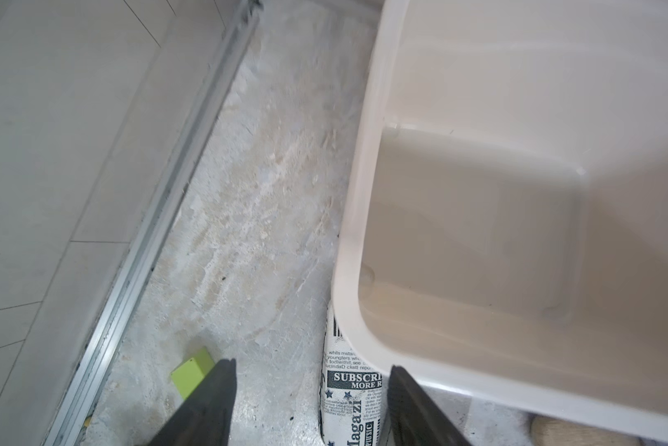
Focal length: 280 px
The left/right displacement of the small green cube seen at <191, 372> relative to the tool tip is 12.3 cm left.
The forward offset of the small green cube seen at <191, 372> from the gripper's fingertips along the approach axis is 11.8 cm.
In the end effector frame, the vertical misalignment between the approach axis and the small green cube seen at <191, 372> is 17.4 cm down.
